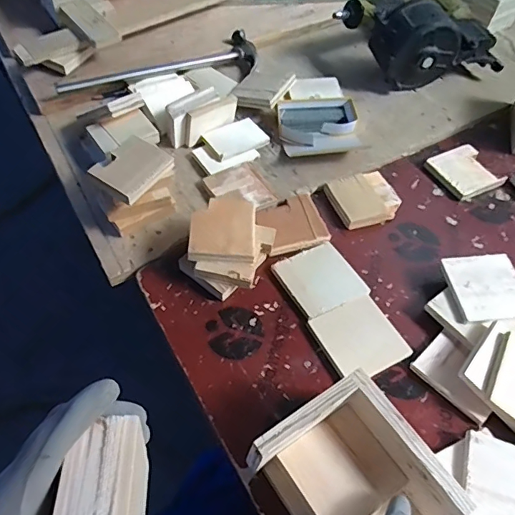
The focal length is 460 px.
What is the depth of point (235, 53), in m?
0.791
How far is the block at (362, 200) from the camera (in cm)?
68.1
